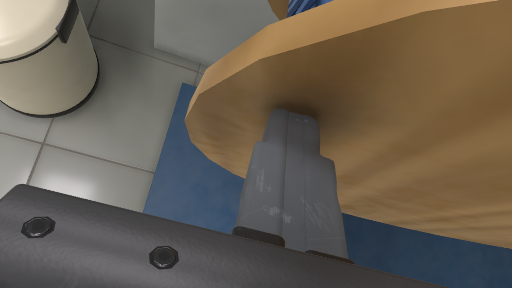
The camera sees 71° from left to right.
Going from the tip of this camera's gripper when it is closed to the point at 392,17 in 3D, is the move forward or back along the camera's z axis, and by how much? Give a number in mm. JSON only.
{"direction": "back", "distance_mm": 73}

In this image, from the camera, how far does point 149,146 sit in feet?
3.065

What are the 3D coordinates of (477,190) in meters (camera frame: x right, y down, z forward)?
(0.123, 0.026, 0.199)

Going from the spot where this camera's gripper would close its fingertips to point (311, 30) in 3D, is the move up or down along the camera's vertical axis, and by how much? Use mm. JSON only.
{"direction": "up", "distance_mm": 26}

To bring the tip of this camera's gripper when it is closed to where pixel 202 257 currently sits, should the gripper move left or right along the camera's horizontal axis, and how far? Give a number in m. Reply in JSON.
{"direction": "left", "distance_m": 0.023}

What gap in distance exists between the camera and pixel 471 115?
0.374 ft

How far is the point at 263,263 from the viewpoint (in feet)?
0.204

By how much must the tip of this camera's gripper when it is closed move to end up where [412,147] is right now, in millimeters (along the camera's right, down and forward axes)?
(54, 6, 4)

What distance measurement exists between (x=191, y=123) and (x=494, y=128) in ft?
0.463

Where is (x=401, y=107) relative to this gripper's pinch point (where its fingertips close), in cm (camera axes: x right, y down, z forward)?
(3.5, -0.7, -3.2)

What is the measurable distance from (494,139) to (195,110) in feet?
0.410

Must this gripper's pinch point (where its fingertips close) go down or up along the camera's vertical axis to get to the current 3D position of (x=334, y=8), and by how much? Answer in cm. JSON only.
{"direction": "up", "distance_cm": 3.1}

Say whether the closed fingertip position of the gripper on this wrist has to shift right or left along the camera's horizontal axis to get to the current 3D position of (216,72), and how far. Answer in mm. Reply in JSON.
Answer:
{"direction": "left", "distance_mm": 30}

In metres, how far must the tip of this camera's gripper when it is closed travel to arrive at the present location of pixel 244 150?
0.086

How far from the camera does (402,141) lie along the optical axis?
5.95 inches

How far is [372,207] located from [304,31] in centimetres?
27.9

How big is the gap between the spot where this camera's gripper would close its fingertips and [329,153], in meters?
0.051

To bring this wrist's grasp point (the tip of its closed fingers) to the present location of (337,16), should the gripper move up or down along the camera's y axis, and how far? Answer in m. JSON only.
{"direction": "up", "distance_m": 0.028}

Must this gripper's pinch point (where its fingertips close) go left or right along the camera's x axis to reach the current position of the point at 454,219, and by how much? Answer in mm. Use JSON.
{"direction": "right", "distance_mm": 154}

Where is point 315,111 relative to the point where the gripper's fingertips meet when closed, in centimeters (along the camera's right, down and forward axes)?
(0.9, -0.8, -1.1)
